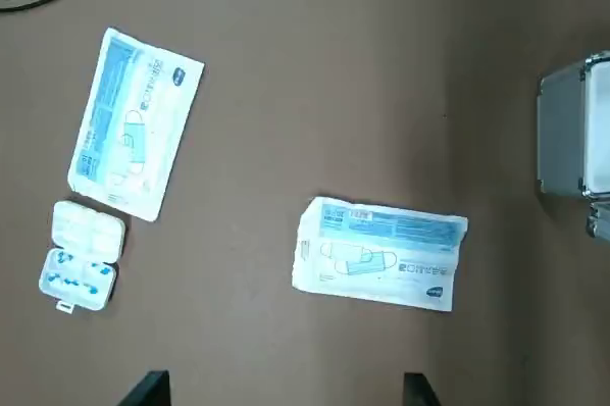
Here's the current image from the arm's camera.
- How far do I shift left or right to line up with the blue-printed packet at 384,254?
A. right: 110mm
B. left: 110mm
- A.
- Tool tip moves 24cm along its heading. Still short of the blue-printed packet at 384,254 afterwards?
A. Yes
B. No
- A.
